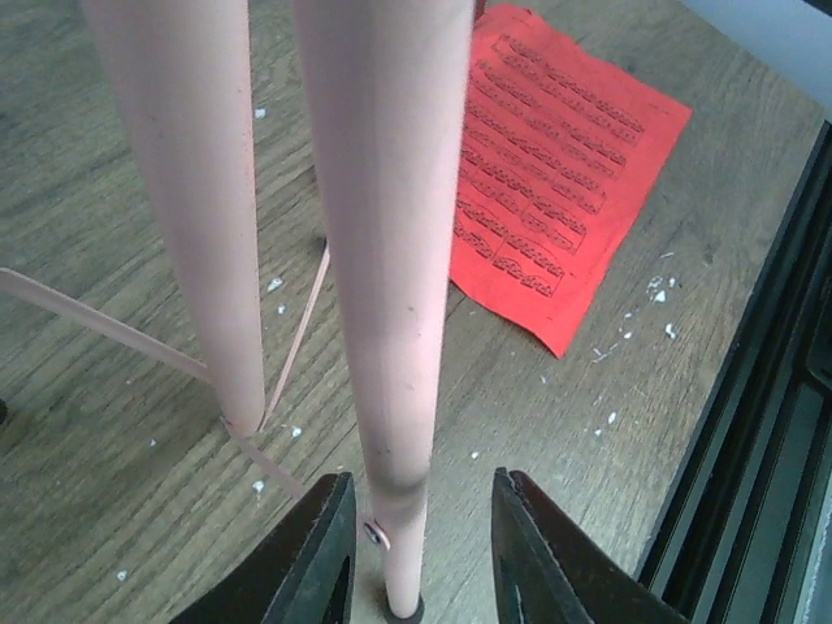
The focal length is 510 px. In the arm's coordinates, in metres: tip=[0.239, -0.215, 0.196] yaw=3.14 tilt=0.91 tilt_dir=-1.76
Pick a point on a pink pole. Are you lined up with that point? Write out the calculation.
Pink pole: at (394, 256)
Where the gripper would land if it went straight down: (413, 507)
Offset right in the picture ≈ -0.016 m
Offset up in the picture ≈ 0.017 m
Picture right, in the arm's axes = (cos(yaw), sin(yaw)) = (cos(3.14), sin(3.14)) = (-1.000, 0.002)
Picture up, in the arm's axes = (-sin(yaw), cos(yaw)) = (-0.002, -1.000)
Move = offset right × picture right + offset up × picture up = -0.016 × (-1.000, 0.002) + 0.017 × (-0.002, -1.000) = (0.016, -0.017) m
Goal = tip + move = (0.239, -0.215) + (0.016, -0.017) = (0.255, -0.232) m
Length of the move = √(0.016² + (-0.017)²) = 0.023 m
Lined up (within 0.02 m)? 0.023 ≥ 0.02, so no
